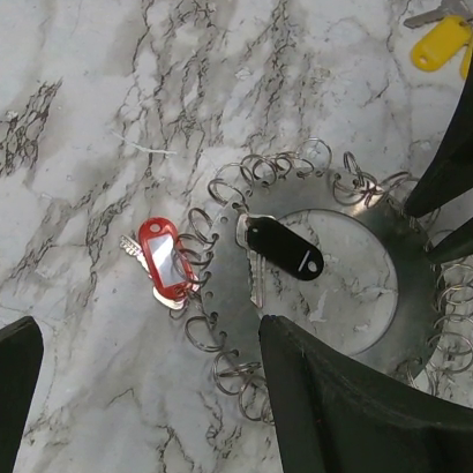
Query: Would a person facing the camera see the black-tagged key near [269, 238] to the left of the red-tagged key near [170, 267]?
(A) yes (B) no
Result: (A) yes
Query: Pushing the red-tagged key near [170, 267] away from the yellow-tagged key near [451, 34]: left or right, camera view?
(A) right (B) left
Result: (B) left
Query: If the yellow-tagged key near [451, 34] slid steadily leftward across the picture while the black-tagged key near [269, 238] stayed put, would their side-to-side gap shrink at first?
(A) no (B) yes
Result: (B) yes
